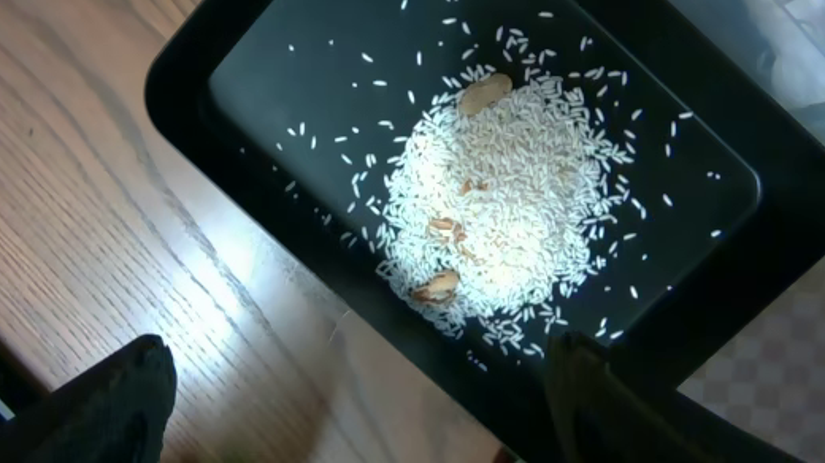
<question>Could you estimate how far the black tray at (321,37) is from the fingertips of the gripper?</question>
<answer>~0.196 m</answer>
